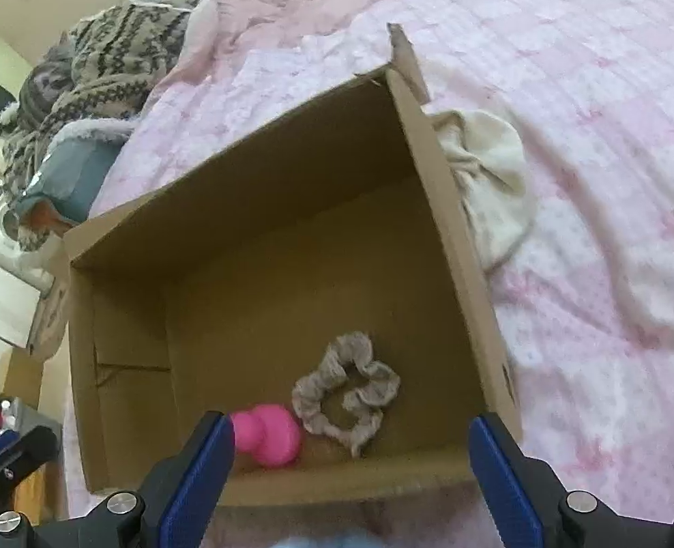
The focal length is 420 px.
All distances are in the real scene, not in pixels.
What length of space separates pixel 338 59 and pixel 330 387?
573 mm

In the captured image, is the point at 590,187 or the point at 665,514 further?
the point at 590,187

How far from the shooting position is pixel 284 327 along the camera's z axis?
0.976ft

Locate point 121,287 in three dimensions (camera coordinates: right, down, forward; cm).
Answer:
(-18.5, 0.8, 32.8)

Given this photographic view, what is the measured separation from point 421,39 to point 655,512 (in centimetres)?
57.3

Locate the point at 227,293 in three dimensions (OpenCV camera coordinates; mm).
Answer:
(-89, 15, 332)

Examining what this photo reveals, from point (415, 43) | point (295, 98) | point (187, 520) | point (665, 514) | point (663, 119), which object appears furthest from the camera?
point (295, 98)

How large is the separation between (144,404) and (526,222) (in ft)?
1.08

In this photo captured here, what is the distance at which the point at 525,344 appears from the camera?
23.1cm

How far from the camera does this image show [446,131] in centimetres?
27.8

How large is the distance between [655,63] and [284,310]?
412 mm

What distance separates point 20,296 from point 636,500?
3087 millimetres

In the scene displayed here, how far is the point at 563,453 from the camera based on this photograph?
175mm

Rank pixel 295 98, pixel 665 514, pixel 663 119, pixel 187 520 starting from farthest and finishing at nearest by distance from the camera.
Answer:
1. pixel 295 98
2. pixel 663 119
3. pixel 665 514
4. pixel 187 520

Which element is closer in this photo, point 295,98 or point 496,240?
point 496,240

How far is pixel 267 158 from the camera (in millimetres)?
231

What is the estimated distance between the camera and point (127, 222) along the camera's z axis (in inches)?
10.16

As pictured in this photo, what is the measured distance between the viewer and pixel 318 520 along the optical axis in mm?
230

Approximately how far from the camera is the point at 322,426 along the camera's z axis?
0.849ft

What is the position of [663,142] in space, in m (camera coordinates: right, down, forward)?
(0.243, -0.106, 0.235)

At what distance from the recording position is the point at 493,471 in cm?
8.7

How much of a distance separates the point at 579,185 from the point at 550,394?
154 mm

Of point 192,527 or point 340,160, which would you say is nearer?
point 192,527
